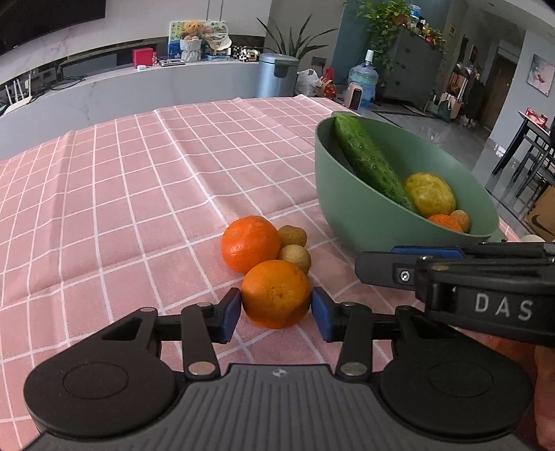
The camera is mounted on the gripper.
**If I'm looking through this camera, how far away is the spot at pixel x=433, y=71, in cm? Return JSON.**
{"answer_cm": 240.3}

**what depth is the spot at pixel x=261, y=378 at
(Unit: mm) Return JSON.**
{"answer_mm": 54}

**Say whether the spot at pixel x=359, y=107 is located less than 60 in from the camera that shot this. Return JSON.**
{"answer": false}

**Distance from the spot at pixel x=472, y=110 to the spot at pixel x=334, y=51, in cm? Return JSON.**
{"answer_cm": 392.7}

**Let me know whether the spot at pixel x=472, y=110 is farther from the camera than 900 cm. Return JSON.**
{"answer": false}

